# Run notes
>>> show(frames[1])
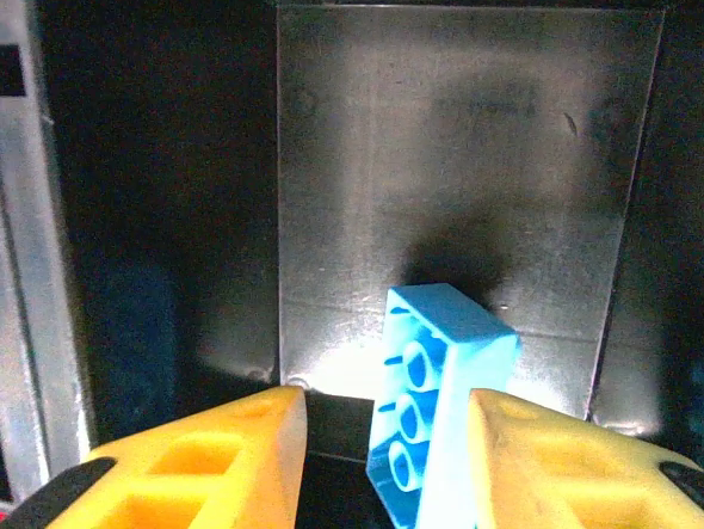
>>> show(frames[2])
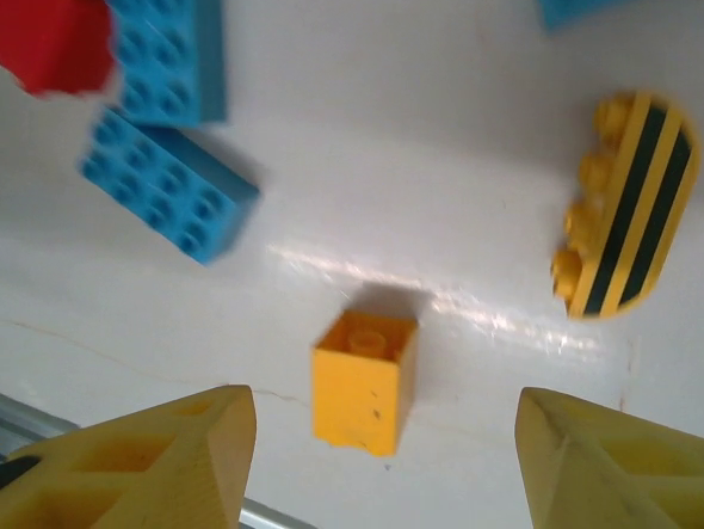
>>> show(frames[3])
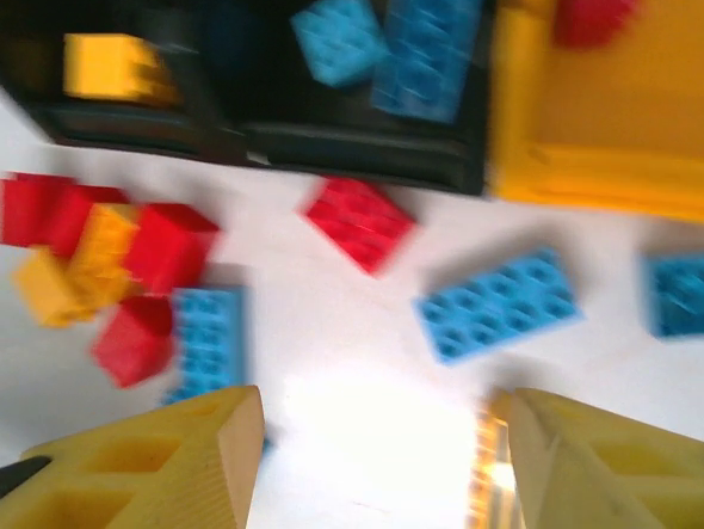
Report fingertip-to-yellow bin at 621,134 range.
163 mm
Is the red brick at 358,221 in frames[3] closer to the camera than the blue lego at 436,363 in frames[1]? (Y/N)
N
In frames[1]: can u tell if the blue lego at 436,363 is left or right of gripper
right
